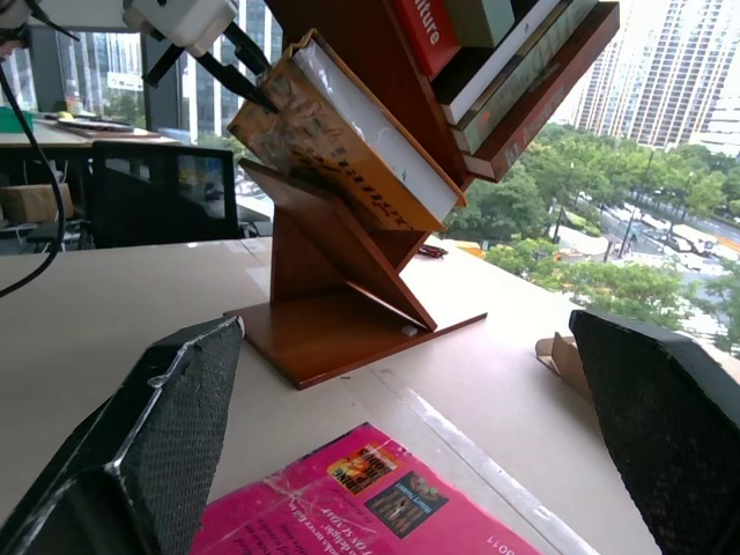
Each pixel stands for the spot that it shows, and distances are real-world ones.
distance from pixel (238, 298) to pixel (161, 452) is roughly 506 millimeters
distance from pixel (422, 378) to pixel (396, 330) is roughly 79 millimeters
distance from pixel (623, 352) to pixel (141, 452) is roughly 79 millimeters
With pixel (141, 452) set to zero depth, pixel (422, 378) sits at 372 millimeters.
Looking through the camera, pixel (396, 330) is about 496 millimeters away.
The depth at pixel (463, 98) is 373 millimeters.
